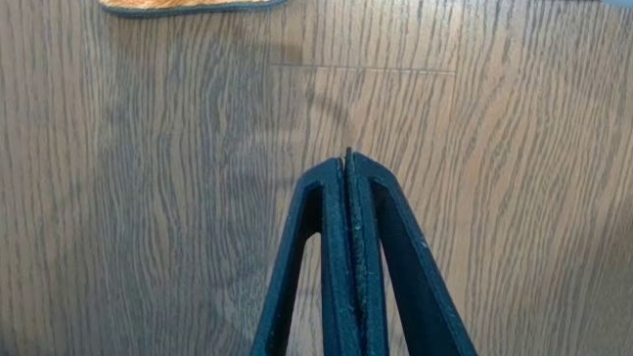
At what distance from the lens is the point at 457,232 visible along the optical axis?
47.1 centimetres

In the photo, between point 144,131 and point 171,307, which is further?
point 171,307

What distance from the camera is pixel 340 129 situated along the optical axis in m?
0.444

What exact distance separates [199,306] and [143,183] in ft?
0.358

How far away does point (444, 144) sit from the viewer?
0.449m

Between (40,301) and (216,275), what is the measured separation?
0.479ft

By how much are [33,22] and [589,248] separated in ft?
1.427

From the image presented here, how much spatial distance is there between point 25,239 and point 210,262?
0.472 feet

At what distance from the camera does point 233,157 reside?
0.449m

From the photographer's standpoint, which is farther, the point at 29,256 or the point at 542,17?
the point at 29,256

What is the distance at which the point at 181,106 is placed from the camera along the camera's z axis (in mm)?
437

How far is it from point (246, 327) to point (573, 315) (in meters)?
0.263

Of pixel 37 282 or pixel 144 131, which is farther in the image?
pixel 37 282

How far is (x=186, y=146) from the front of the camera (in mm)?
446

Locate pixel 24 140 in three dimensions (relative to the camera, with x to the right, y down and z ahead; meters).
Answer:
(-0.214, -0.027, 0.444)

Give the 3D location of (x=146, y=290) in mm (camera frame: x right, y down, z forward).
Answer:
(-137, 89, 484)

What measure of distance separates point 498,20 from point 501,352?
0.865 feet

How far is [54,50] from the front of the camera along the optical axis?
42.4 centimetres

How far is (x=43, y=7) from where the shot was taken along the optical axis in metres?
0.414

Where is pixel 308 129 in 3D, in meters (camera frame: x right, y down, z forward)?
(-0.008, -0.034, 0.444)

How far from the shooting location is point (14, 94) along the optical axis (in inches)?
17.05
